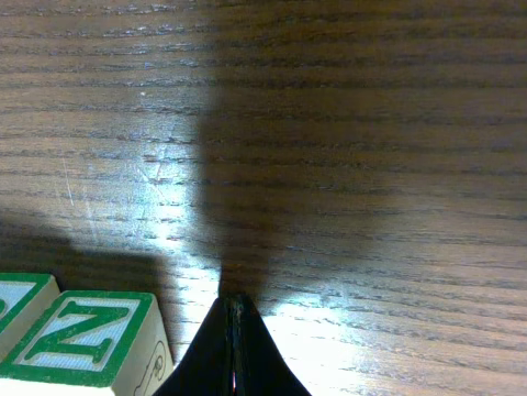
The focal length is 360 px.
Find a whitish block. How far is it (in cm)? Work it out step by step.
Position in the image: (92, 351)
Edges: (19, 343), (167, 343)
Apparent span = 167 - 19 = 148 px
Physical span ≈ 3.6 cm
Depth = focal length × physical span / apparent span = 360 × 3.6 / 148 = 8.8 cm
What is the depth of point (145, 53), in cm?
7.0
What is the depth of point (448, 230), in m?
0.08
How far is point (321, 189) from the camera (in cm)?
7.6
